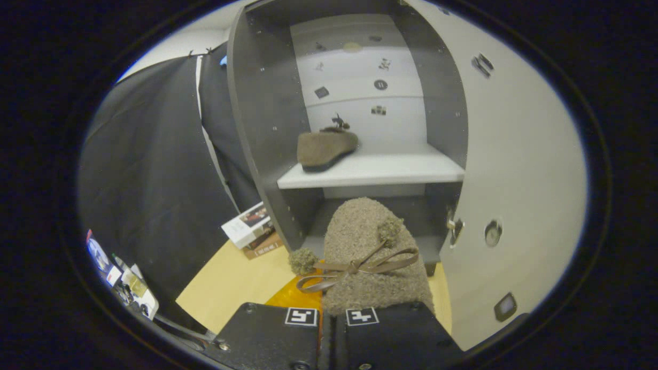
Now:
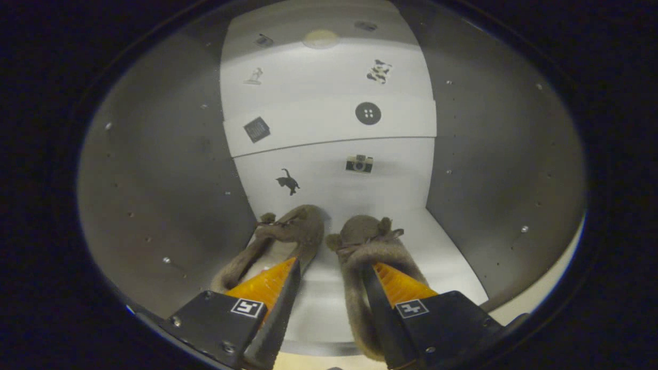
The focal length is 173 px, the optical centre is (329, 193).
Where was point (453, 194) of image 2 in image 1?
[433, 125]
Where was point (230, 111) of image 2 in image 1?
[305, 83]
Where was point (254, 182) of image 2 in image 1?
[318, 121]
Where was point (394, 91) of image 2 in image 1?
[394, 74]
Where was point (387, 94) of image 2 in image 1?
[390, 75]
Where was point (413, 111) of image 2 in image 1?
[406, 83]
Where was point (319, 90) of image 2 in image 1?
[354, 74]
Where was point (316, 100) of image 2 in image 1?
[352, 79]
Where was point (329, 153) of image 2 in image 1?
[361, 104]
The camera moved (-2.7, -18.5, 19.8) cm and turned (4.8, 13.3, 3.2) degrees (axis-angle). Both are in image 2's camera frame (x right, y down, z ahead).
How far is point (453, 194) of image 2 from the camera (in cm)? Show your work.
Match in image 1: (433, 125)
Lens distortion: too large to triangulate
Estimated depth ≈ 22.3 cm
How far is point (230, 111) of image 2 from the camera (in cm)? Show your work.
Match in image 1: (305, 83)
Lens distortion: too large to triangulate
Estimated depth ≈ 21.7 cm
